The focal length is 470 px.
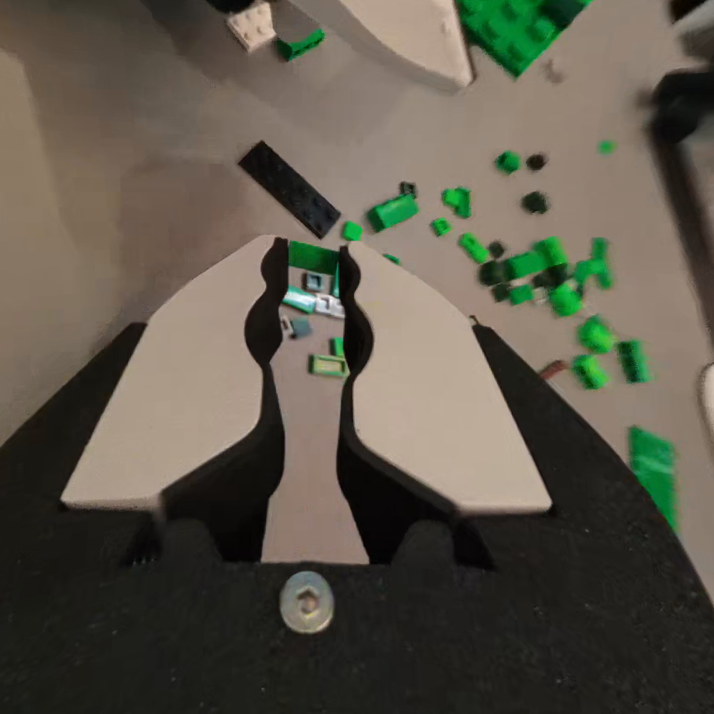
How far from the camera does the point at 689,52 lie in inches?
89.06

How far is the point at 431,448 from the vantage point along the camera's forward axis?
75 mm

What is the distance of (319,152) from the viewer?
0.205m

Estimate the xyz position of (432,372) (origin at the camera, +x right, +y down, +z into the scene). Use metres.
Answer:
(0.013, 0.002, 0.087)

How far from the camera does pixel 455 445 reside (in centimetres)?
7.5

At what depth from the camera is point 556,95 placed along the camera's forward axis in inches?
12.28

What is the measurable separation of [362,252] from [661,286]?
297 mm

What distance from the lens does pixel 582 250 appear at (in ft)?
0.966

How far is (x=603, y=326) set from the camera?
0.281 meters

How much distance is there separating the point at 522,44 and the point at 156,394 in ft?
0.361

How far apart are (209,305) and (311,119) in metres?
0.149

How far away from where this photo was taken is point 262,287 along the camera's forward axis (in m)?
0.102

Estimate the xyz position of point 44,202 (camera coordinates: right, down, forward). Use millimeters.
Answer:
(-107, -53, 143)

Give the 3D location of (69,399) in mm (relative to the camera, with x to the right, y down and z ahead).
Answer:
(-48, 7, 75)

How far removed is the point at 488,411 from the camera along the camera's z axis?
81mm
